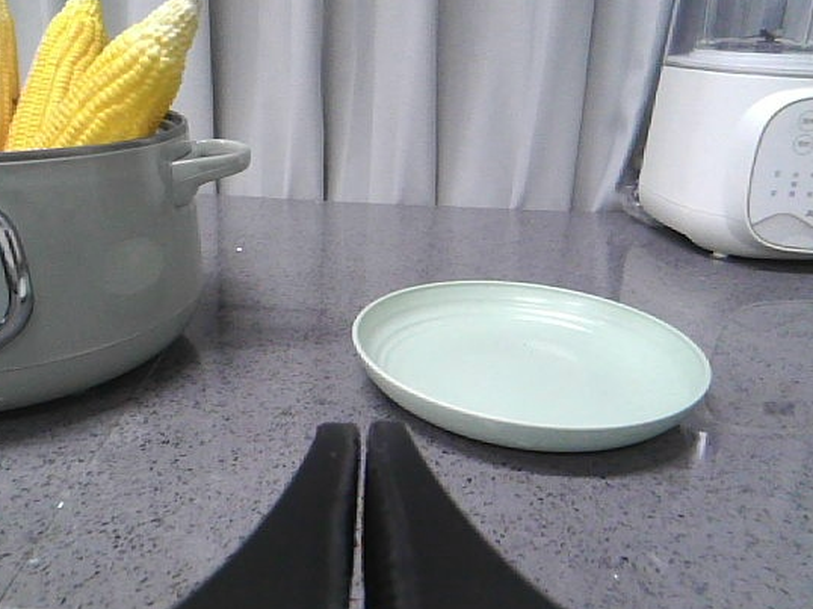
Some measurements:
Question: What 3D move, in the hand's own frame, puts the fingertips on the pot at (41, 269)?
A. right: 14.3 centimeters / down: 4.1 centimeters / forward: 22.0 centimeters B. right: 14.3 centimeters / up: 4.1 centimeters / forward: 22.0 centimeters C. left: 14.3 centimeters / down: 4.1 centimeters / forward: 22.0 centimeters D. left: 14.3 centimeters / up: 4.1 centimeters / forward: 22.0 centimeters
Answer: C

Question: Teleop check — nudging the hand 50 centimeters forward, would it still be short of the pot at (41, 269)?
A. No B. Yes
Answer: A

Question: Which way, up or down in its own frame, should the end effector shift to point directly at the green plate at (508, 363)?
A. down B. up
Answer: A

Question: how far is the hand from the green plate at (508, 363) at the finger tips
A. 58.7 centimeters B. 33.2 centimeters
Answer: B

